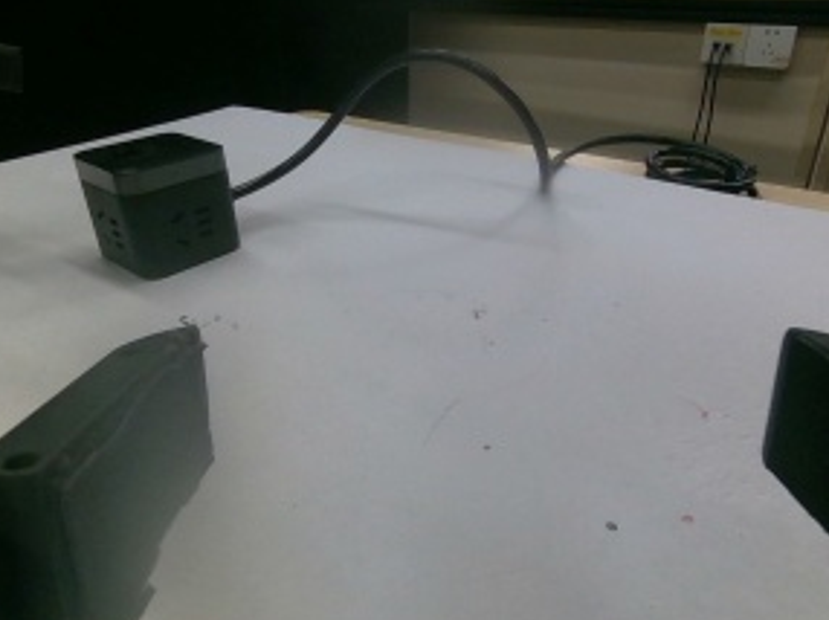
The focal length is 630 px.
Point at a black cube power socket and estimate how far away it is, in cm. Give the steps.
Location: (155, 178)
Edges: (94, 220), (229, 190)
Size in pixels = √((229 - 94)² + (220 - 190)²) = 138 px
Real size ≈ 7.0 cm
Depth = focal length · real size / size in pixels = 630 · 7.0 / 138 = 32.0 cm
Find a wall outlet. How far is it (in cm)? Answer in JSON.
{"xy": [769, 39], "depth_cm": 123.4}
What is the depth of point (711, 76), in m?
1.341
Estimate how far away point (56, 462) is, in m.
0.059
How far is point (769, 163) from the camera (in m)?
1.356
